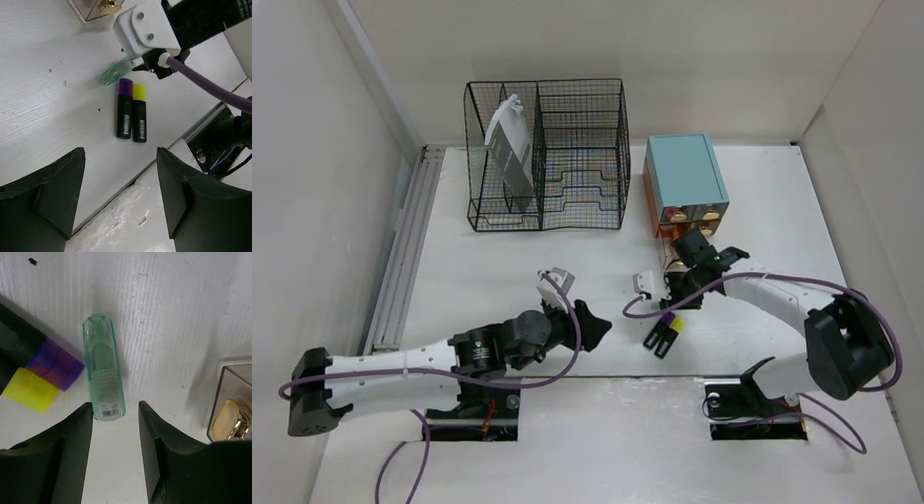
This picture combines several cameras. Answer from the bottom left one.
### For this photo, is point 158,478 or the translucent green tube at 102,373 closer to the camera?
point 158,478

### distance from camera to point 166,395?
approximately 18.7 centimeters

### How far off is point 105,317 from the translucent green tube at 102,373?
approximately 3.9 centimeters

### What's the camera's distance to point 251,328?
approximately 17.0 centimeters

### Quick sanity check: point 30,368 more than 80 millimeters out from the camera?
yes

